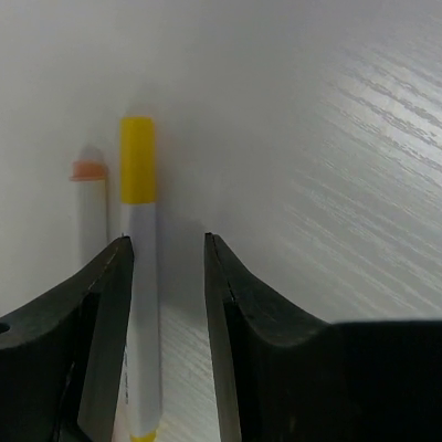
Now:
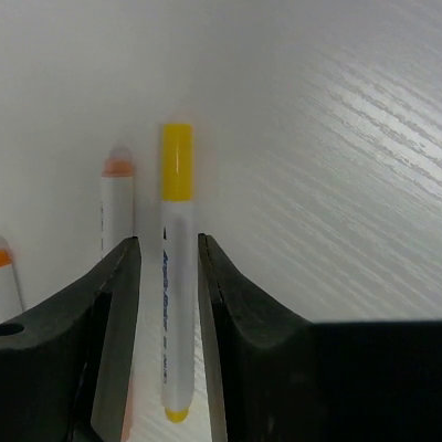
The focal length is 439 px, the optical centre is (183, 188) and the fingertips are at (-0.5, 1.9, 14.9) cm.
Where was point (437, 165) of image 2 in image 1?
out of view
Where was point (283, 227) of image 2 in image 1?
[274, 232]
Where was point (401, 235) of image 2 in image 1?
[412, 239]
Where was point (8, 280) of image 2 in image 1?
out of view
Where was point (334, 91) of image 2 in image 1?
[327, 75]
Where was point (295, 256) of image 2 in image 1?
[289, 265]
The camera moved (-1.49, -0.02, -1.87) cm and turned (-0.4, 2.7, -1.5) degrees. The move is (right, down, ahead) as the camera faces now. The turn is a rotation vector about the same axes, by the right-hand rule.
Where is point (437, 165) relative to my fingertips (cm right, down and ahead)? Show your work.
In image 1: out of view, so can't triangulate
Depth by eye ≈ 15.9 cm
Right of the camera = (x − centre x) × depth / focal length = (437 − 183) × 15.9 / 439 = 9.2 cm
Down from the camera = (y − centre y) × depth / focal length = (165 − 188) × 15.9 / 439 = -0.8 cm
Offset = (right, down, depth) − fingertips = (9.2, -0.8, 15.9) − (-0.5, 1.9, 14.9) = (9.7, -2.7, 1.0) cm
Between the fingers? no
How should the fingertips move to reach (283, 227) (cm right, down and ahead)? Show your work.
In image 1: (274, 232)
Lens distortion: small
Corrected for the turn = (274, 232) rotated by (0.4, -2.7, 1.5) degrees = (251, 231)
Shift in x = 251 − 283 = -32 px
Pixels from centre = 251 − 183 = 68 px
Depth = (focal length × move right − pixels from centre × move ahead) / shift = (439 × (-1.49) − 68 × (-1.87)) / (-32) = (-654.11 − (-127.16)) / (-32) = -526.95 / (-32) = 16.5 cm
Right of the camera = (x − centre x) × depth / focal length = (283 − 183) × 16.5 / 439 = 3.8 cm
Down from the camera = (y − centre y) × depth / focal length = (227 − 188) × 16.5 / 439 = 1.5 cm
Offset = (right, down, depth) − fingertips = (3.8, 1.5, 16.5) − (-0.5, 1.9, 14.9) = (4.3, -0.4, 1.6) cm
Between the fingers? maybe
